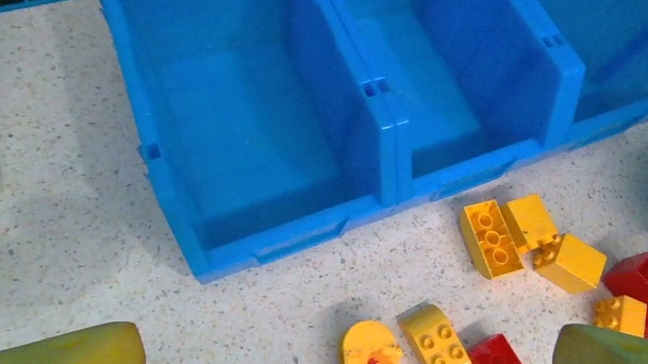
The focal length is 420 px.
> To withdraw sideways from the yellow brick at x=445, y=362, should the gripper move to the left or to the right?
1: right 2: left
2
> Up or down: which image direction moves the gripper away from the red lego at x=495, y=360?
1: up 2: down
1
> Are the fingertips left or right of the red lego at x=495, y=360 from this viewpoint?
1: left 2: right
1
